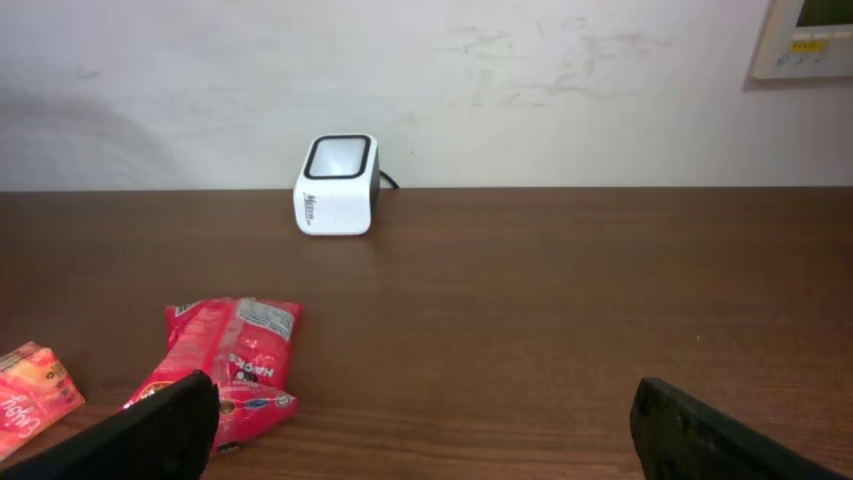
Q: The barcode at (259, 314) — depth?
A: 155 millimetres B: 336 millimetres
A: B
Q: L/R offset to the barcode at (259, 314) from the tips?
A: 129 millimetres to the left B: 129 millimetres to the right
A: A
Q: Would the orange packet remain out ahead of the end effector after it moves 60 millimetres forward?
A: No B: Yes
A: B
Q: How far left or right of the fingertips is the orange packet?
A: 254 millimetres to the left B: 254 millimetres to the right
A: A
